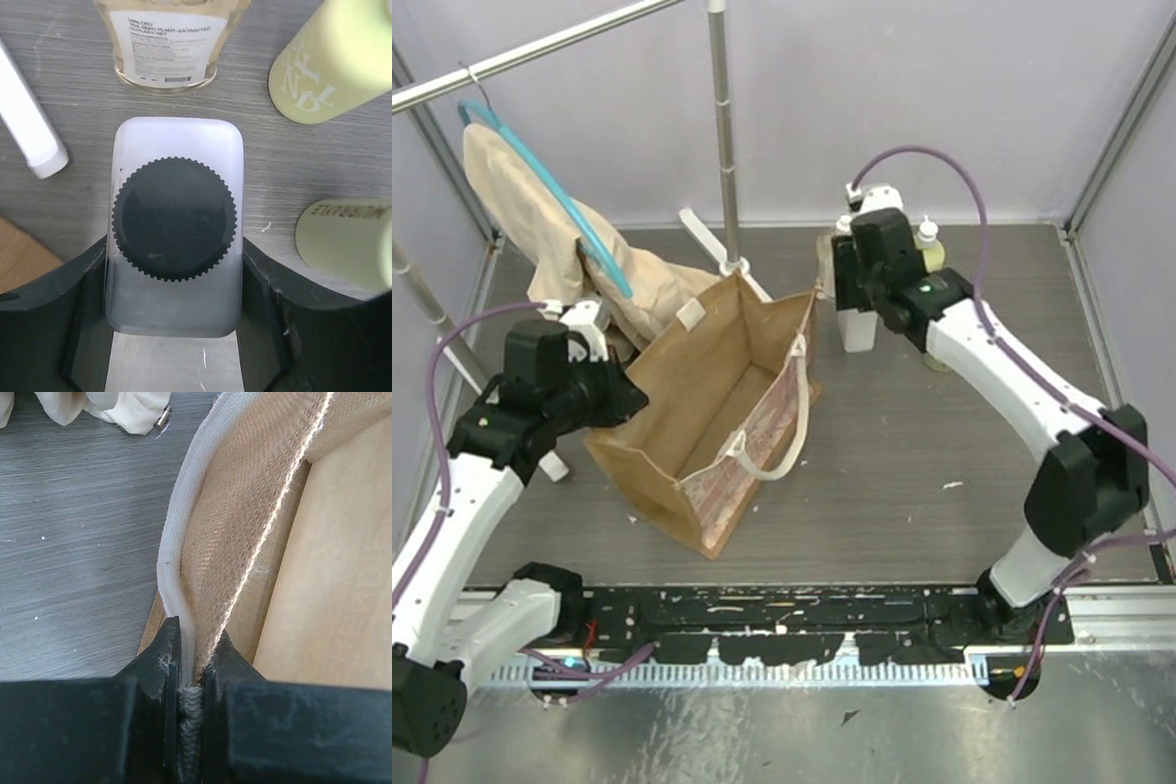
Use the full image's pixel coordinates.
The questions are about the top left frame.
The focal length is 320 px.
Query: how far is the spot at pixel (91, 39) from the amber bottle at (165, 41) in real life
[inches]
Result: 5.2
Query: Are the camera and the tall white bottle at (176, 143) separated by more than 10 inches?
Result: No
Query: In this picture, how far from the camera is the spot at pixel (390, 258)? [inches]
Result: 7.5
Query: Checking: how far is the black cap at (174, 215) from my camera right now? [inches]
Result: 3.9
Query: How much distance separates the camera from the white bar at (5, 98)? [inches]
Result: 10.3
